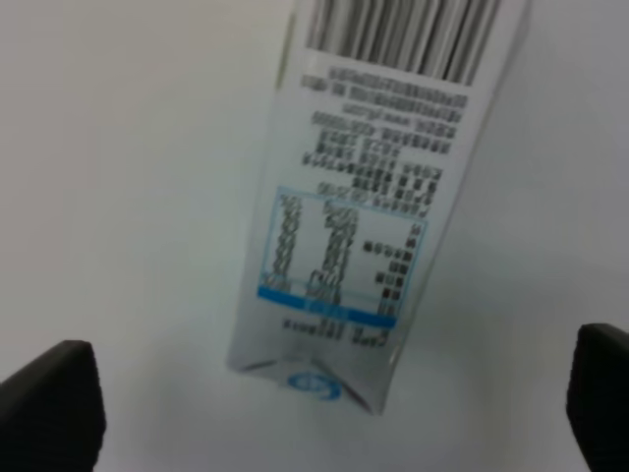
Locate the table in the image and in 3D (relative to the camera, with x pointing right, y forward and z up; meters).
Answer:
[119, 147], at (-0.062, 0.189, 0.028)

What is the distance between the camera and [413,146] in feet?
0.380

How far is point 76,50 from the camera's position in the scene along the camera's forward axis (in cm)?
17.9

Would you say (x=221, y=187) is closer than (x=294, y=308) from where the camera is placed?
No

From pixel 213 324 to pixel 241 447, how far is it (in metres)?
0.054

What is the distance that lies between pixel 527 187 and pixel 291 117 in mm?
90

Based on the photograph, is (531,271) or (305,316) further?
(531,271)

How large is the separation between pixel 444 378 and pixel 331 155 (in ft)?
0.382

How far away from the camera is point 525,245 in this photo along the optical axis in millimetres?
184

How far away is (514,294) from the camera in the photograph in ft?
0.622

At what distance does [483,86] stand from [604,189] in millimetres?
83

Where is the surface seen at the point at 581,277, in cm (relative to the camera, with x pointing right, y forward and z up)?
(8.0, 18.4, -1.2)

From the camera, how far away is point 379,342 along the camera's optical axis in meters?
0.135

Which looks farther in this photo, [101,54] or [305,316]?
[101,54]

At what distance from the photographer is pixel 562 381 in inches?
7.87

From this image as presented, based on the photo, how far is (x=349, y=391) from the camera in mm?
142

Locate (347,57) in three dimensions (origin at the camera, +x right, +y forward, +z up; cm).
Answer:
(0.5, 11.0, 3.3)

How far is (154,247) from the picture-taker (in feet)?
0.658
